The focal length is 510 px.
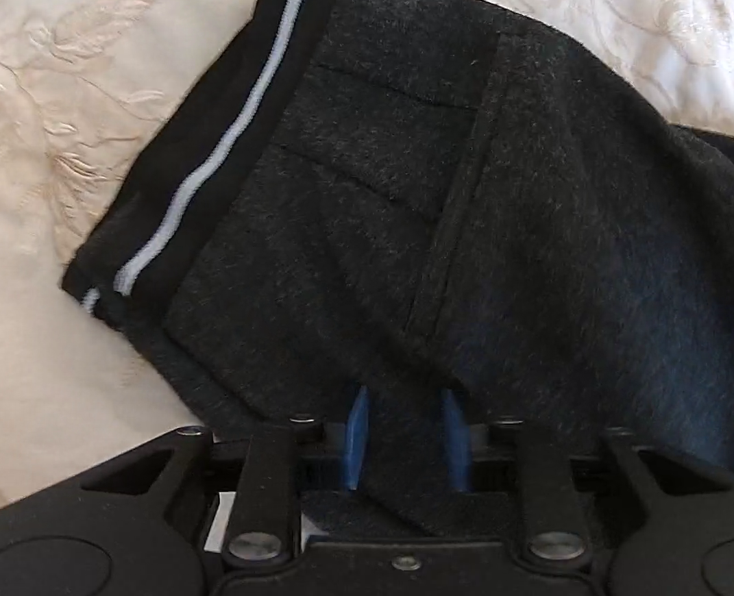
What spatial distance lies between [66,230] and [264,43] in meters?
0.107

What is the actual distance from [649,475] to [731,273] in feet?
0.352

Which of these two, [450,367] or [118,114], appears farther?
[118,114]

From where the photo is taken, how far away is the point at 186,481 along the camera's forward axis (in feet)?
0.258

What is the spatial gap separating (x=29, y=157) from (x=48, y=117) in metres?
0.020

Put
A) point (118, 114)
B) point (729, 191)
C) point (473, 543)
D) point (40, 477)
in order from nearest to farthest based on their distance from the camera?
point (473, 543) → point (729, 191) → point (40, 477) → point (118, 114)

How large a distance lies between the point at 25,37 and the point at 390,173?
208mm

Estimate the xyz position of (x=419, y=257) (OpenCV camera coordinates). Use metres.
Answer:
(0.016, -0.012, 0.154)

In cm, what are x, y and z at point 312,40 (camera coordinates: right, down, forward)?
(-2.2, -9.4, 17.0)

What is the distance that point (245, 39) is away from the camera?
7.31 inches

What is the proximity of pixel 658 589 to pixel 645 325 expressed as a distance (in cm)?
11.0

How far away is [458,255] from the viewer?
14.8cm

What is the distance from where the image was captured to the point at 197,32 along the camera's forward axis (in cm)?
18.9

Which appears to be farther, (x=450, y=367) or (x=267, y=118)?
(x=267, y=118)

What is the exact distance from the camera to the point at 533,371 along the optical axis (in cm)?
14.4

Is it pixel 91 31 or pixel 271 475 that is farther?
pixel 91 31

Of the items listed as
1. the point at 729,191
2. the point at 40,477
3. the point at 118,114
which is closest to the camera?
the point at 729,191

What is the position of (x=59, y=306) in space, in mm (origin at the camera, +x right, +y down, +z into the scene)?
(-119, 4, 171)

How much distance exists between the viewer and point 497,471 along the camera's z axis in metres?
0.096

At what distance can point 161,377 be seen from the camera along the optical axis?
0.167 m

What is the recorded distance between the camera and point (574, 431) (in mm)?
140

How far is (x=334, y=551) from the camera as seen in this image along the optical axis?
0.200ft

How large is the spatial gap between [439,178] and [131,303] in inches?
4.33
